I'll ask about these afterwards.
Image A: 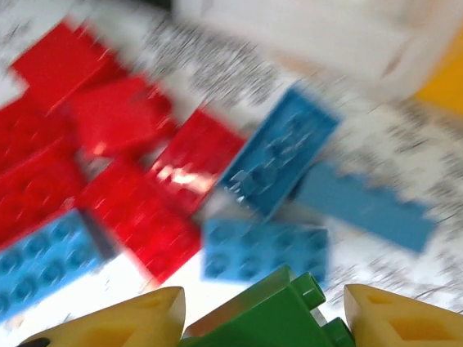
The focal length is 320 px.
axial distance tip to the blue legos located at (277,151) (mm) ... 79
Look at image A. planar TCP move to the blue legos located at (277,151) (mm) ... right 8, up 18
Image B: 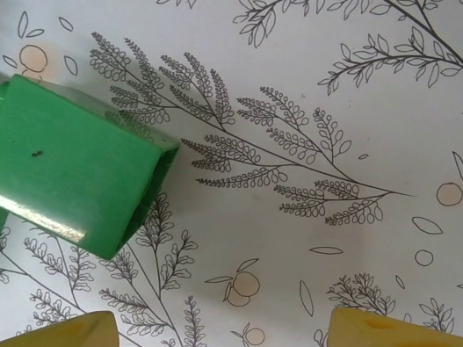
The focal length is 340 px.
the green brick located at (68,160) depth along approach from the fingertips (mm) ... 12
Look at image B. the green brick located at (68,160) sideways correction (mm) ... left 39
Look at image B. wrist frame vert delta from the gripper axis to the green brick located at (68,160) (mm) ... up 43
